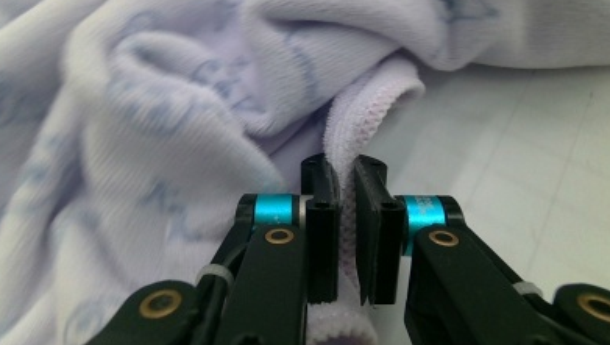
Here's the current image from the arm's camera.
Depth to the point at x=283, y=170, please. I need it in cm. Round it. -> Around 11 cm
Looking at this photo, what's the depth of the point at x=524, y=10? I need it in cm. Round it. -> Around 11 cm
What distance separates the point at x=194, y=19 from the point at x=524, y=10? I need it in cm. Round it. -> Around 11 cm
Distance from the point at x=481, y=231 to the point at x=102, y=75? I need it in cm. Round it. -> Around 12 cm
Find the depth of the point at x=102, y=75. I need it in cm. Round it. -> Around 9 cm
